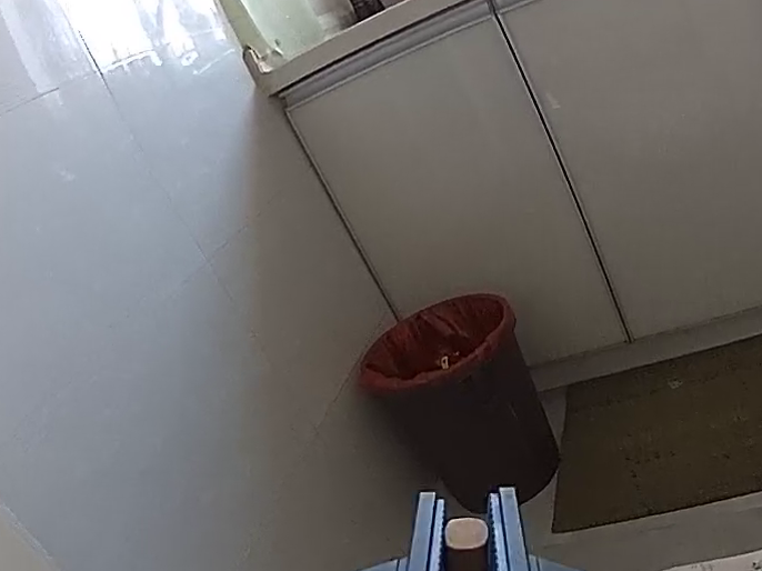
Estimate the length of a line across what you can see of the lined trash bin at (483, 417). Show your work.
Real span ≈ 22.5 cm
Edges: (397, 428), (533, 384)
Span in the image = √((533 − 397)² + (428 − 384)²) = 143 px
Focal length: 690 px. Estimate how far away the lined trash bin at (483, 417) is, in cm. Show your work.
Depth = focal length × real span / span in the image = 690 × 22.5 / 143 = 108.6 cm
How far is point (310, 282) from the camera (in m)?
1.08
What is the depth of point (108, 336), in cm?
68.3
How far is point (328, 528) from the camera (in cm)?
95.9
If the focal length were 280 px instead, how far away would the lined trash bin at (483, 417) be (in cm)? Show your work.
Depth = focal length × real span / span in the image = 280 × 22.5 / 143 = 44.1 cm
